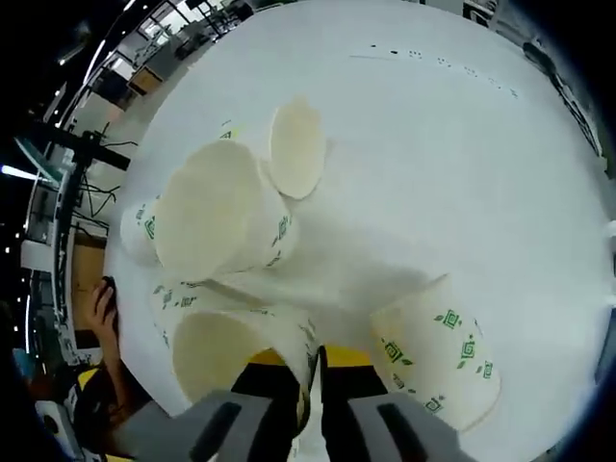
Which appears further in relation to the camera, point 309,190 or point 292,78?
point 292,78

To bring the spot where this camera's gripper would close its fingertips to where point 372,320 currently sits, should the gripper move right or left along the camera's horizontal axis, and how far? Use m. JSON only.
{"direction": "right", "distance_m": 0.032}

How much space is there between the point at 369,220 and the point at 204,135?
23.8cm

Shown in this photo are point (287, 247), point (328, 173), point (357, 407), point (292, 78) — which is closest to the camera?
point (357, 407)

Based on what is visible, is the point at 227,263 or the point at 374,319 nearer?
the point at 227,263

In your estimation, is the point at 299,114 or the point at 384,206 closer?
the point at 299,114

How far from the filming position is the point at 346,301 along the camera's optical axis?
0.14 metres

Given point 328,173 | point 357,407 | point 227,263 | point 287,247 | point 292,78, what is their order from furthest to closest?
point 292,78 → point 328,173 → point 287,247 → point 227,263 → point 357,407

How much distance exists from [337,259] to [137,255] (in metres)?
0.19

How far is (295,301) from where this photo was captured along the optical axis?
0.15m

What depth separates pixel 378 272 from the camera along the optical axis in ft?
0.45

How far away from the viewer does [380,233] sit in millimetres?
140

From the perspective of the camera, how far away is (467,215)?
0.404 ft

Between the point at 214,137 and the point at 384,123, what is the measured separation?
0.651ft

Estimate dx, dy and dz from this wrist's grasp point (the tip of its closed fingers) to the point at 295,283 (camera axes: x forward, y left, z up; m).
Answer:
(0.024, 0.022, 0.028)

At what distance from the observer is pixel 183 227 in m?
0.09

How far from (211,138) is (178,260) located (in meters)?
0.20

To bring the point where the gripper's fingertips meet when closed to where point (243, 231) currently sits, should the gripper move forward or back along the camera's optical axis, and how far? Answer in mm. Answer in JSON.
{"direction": "back", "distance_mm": 41}

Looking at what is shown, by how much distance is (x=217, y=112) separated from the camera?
21.9 cm

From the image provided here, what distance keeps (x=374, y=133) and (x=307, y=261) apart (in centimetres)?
12.7

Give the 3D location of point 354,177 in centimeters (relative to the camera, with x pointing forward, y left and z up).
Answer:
(15.2, -3.6, 5.6)

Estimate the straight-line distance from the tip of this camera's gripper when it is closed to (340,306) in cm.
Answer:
2.1

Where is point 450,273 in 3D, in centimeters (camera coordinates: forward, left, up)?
(12.2, -10.4, -2.0)

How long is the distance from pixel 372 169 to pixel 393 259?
73 millimetres

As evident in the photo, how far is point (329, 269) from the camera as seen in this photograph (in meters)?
0.15

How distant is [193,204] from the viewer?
9.1 cm

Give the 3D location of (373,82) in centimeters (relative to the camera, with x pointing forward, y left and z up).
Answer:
(16.2, -7.2, 18.6)
